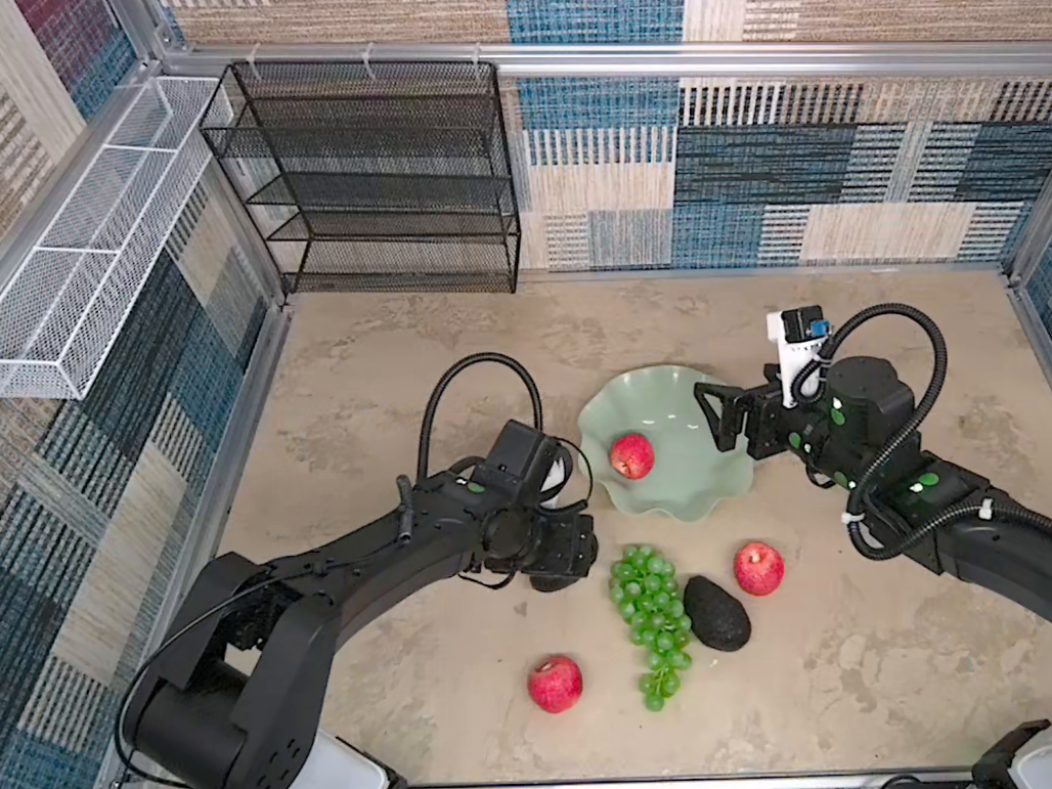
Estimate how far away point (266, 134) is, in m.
1.024
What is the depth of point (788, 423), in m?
0.731
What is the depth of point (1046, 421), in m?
1.058
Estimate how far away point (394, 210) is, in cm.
117.2
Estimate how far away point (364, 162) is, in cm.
111.1
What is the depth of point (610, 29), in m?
0.960
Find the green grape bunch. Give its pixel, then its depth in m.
(646, 592), 0.868 m
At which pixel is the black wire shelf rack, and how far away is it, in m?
(358, 176), 1.125 m
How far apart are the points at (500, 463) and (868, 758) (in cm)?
48.7
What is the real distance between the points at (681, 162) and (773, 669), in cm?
68.3
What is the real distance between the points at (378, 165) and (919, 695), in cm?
96.5
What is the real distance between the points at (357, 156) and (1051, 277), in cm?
105.1
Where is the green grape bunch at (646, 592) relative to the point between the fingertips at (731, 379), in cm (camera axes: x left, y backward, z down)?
9.0, -3.8, 23.9
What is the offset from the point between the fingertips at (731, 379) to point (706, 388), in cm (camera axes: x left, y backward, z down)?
3.2, 5.1, 0.7
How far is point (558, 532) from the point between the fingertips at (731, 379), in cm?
24.4
